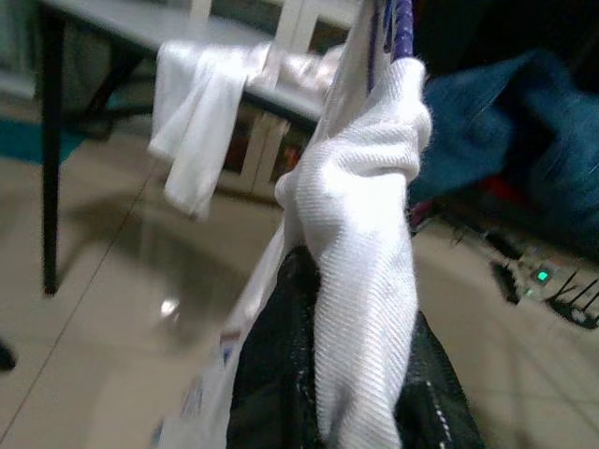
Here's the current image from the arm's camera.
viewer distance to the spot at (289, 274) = 74 millimeters
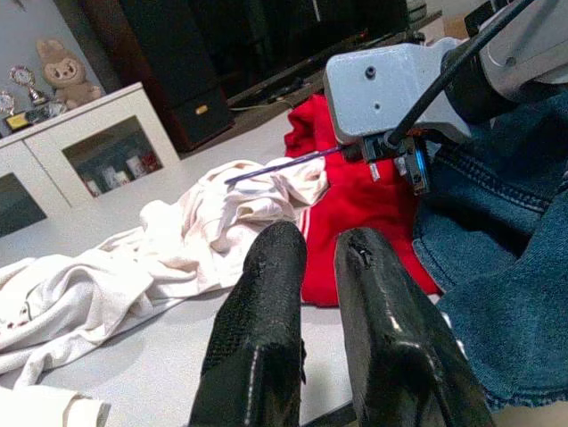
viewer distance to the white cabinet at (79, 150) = 1082 millimeters
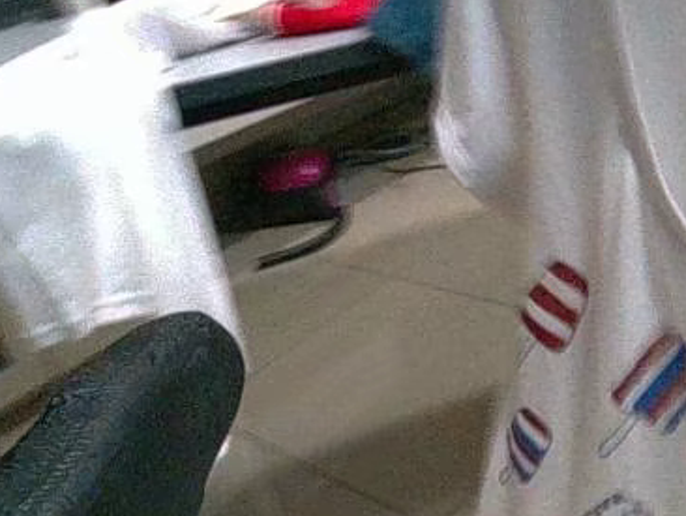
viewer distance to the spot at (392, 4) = 494 millimeters
